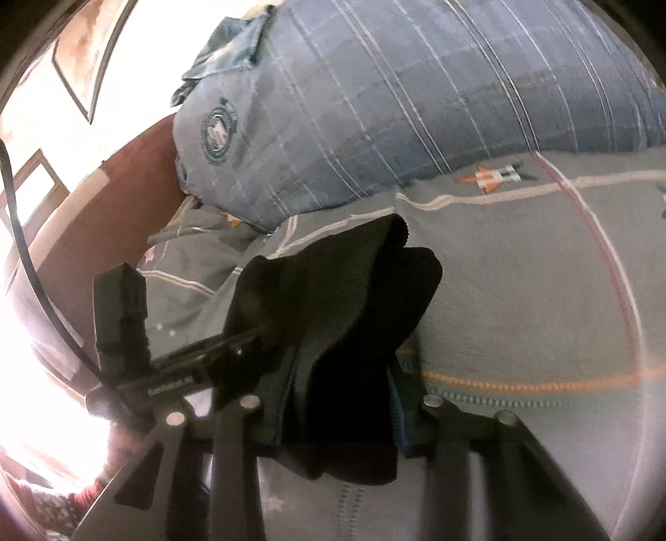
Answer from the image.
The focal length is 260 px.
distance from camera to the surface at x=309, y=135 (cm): 38.3
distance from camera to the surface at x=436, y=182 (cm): 30.5
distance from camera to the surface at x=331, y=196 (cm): 44.6
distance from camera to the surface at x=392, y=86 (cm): 28.2
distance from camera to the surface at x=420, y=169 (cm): 35.3
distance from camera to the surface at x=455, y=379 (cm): 13.9
